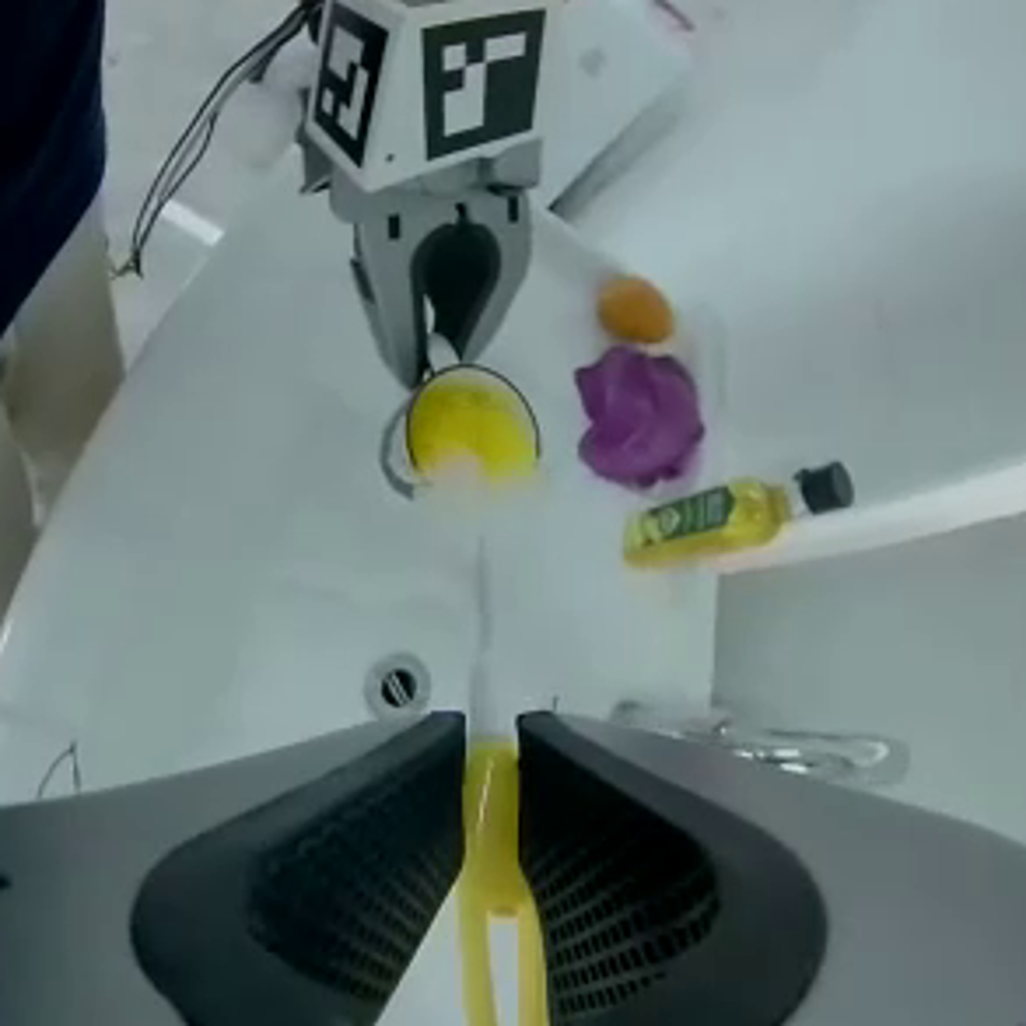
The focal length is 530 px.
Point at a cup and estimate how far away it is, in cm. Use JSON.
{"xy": [460, 428], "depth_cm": 26.0}
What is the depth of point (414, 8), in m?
0.129
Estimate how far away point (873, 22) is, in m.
0.612
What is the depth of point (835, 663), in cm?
47.8
